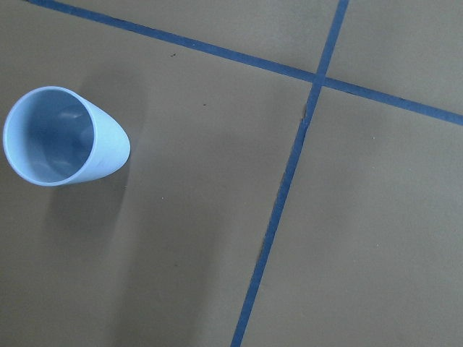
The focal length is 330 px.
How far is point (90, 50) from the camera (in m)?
0.37
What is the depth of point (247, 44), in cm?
36.1
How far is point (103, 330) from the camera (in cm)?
36.4
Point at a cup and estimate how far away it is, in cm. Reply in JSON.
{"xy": [61, 141], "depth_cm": 33.8}
